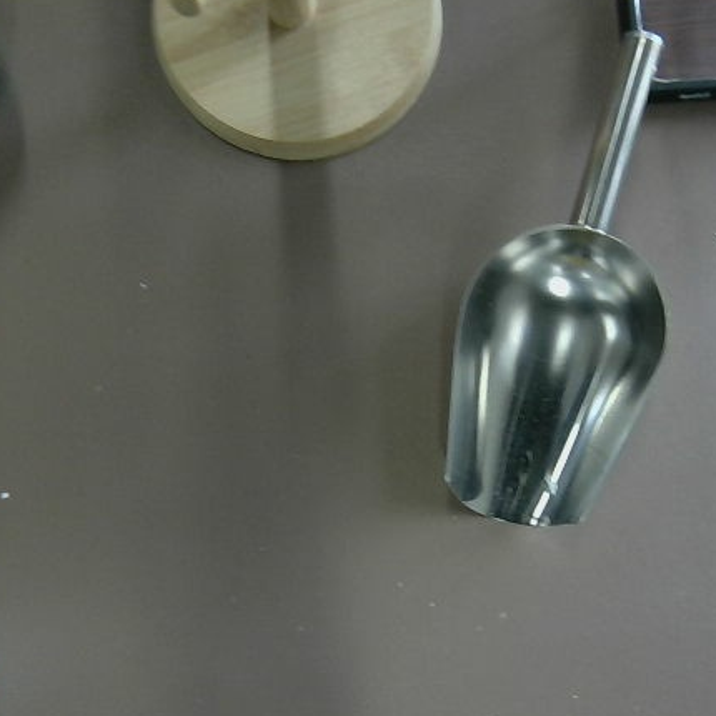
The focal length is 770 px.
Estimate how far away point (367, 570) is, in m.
0.39
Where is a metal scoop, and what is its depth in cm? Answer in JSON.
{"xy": [560, 342], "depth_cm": 37.0}
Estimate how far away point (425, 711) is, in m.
0.38
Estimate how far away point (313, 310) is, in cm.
39.6
